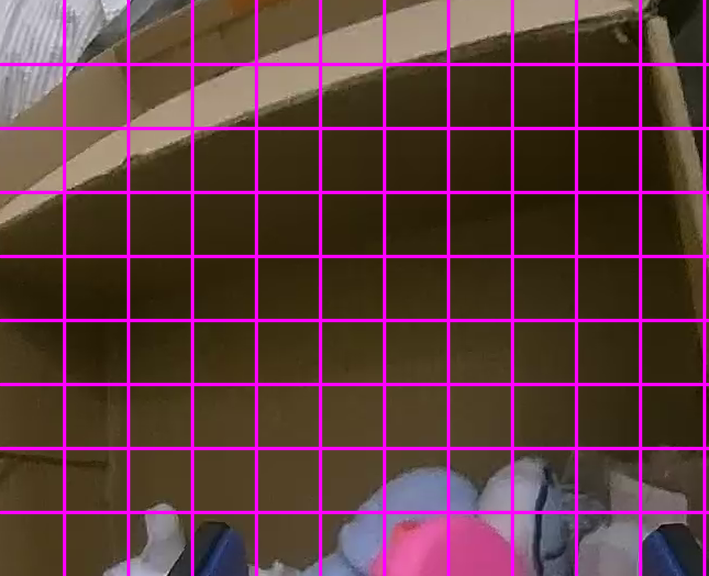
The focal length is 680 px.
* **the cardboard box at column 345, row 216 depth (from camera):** 25.4 centimeters
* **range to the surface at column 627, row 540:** 17.2 centimeters
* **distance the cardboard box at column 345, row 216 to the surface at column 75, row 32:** 36.5 centimeters
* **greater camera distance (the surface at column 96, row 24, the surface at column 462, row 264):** The surface at column 96, row 24
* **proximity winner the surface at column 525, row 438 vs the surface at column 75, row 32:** The surface at column 525, row 438
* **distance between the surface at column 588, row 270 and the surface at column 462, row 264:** 4.9 centimeters
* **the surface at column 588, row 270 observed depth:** 23.3 centimeters
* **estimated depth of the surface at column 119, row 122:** 37.9 centimeters
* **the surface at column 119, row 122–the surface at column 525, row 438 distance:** 29.4 centimeters
